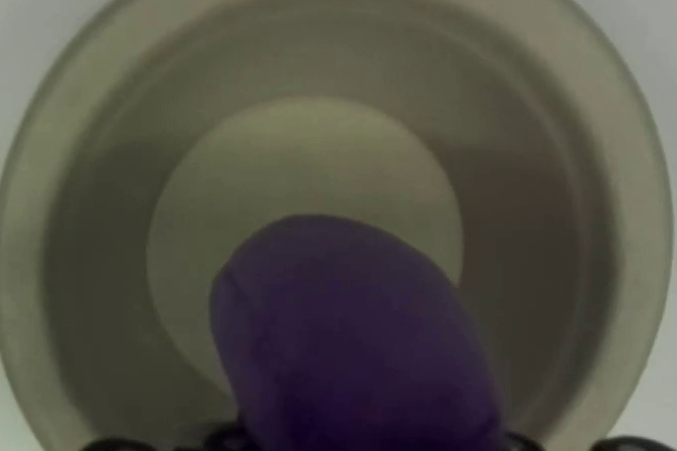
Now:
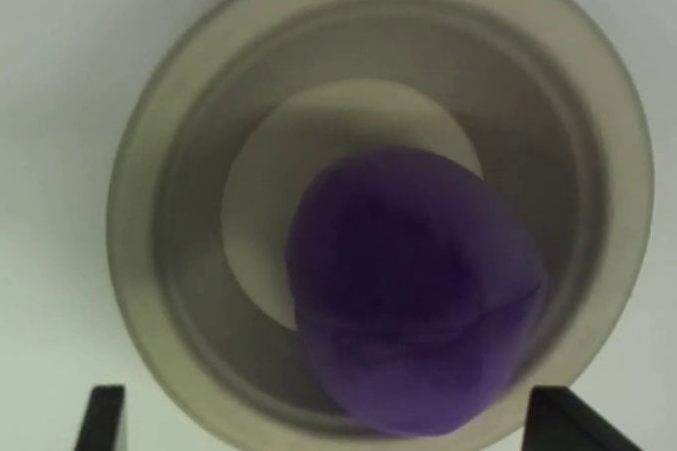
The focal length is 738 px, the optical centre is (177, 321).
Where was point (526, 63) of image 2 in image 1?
[507, 75]
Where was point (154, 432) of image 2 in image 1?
out of view
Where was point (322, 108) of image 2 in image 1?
[258, 134]
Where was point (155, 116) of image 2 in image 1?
[33, 149]
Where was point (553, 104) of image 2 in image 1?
[544, 125]
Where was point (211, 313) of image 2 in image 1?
[128, 389]
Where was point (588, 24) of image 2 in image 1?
[585, 23]
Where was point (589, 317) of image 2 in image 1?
[598, 392]
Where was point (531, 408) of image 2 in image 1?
on the gripper
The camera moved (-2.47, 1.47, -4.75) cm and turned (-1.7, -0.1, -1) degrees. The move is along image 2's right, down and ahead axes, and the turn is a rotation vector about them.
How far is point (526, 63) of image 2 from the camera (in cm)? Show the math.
Match in image 1: (507, 75)
Lens distortion: small
Corrected for the turn = (507, 75) rotated by (1.7, 0.1, 1) degrees = (516, 56)
Shift in x = 516 − 526 = -10 px
Pixels from centre = 516 − 177 = 339 px
Depth = (focal length × move right − pixels from centre × move ahead) / shift = (738 × (-2.47) − 339 × (-4.75)) / (-10) = (-1822.86 − (-1610.25)) / (-10) = -212.61 / (-10) = 21.3 cm
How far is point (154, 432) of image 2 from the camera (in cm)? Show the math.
Match in image 1: out of view, so can't triangulate
Depth by eye ≈ 28.1 cm
